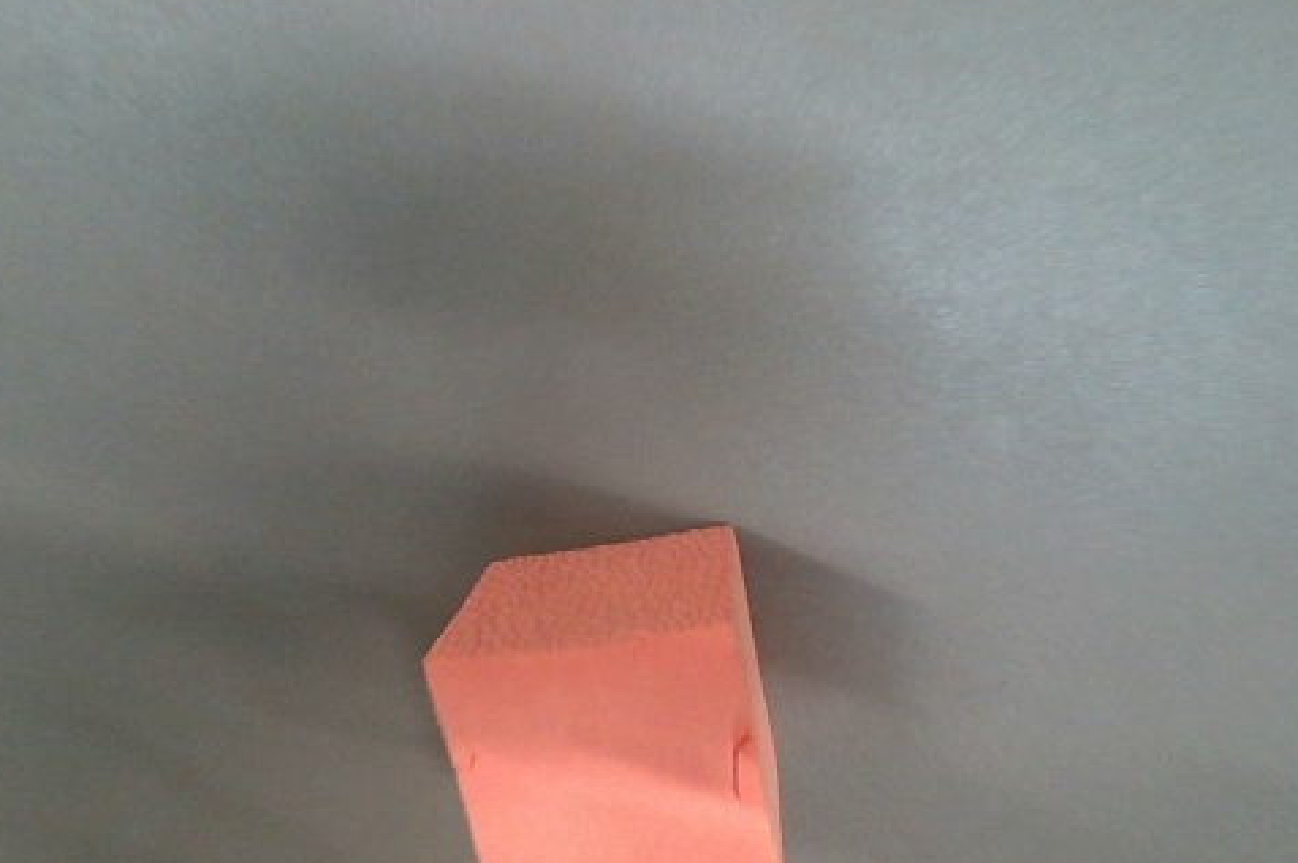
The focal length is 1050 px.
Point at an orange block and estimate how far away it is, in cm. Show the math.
Position in the image: (596, 679)
Edge pixels: (452, 762), (764, 713)
Size in the image = sqrt((764 - 452)**2 + (762 - 713)**2) = 316 px
Real size ~ 5.9 cm
Distance from the camera = focal length * real size / size in the image = 1050 * 5.9 / 316 = 19.6 cm
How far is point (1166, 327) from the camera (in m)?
0.223
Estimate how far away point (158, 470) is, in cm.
26.6
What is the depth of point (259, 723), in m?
0.282
